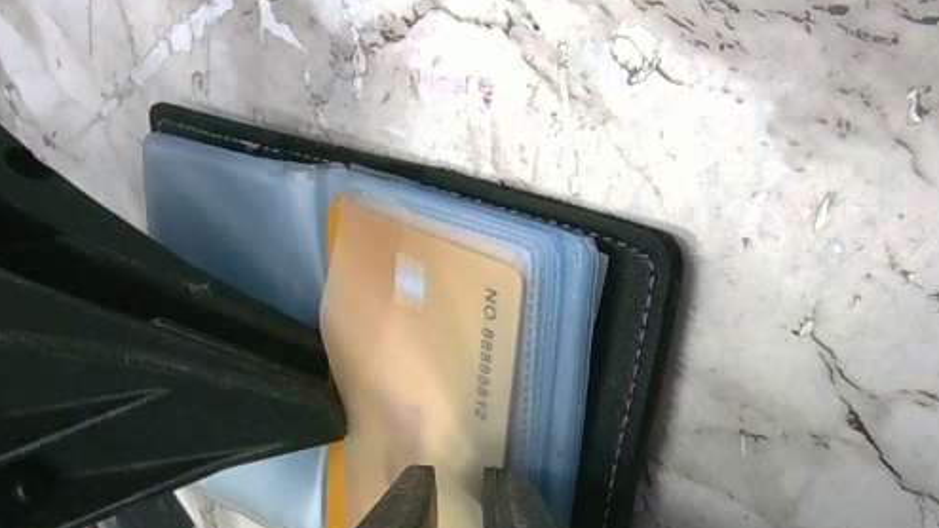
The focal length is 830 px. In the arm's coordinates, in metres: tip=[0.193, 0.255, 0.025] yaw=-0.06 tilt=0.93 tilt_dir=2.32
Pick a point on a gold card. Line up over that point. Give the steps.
Gold card: at (421, 297)
Where the gripper would land: (527, 455)
Offset right in the picture ~ -0.016 m
Offset up in the picture ~ 0.030 m
Picture right, in the arm's axes = (cos(yaw), sin(yaw)) = (cos(-0.06), sin(-0.06)) = (0.998, -0.060)
Picture up, in the arm's axes = (-sin(yaw), cos(yaw)) = (0.060, 0.998)
Move = offset right * picture right + offset up * picture up = -0.016 * (0.998, -0.060) + 0.030 * (0.060, 0.998) = (-0.014, 0.031) m
Target = tip + move = (0.193, 0.255) + (-0.014, 0.031) = (0.179, 0.286) m
Distance to move = sqrt((-0.014)**2 + 0.031**2) = 0.034 m
Lined up before moving (within 0.02 m)? 0.034 >= 0.02, so no
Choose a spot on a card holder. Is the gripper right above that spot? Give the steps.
Card holder: at (633, 327)
Where the gripper would land: (527, 455)
Offset right in the picture ~ 0.028 m
Offset up in the picture ~ 0.031 m
Picture right, in the arm's axes = (cos(yaw), sin(yaw)) = (cos(-0.06), sin(-0.06)) = (0.998, -0.060)
Picture up, in the arm's axes = (-sin(yaw), cos(yaw)) = (0.060, 0.998)
Move = offset right * picture right + offset up * picture up = 0.028 * (0.998, -0.060) + 0.031 * (0.060, 0.998) = (0.030, 0.029) m
Target = tip + move = (0.193, 0.255) + (0.030, 0.029) = (0.223, 0.284) m
Distance to move = sqrt(0.030**2 + 0.029**2) = 0.042 m
Lined up (within 0.02 m)? 0.042 >= 0.02, so no
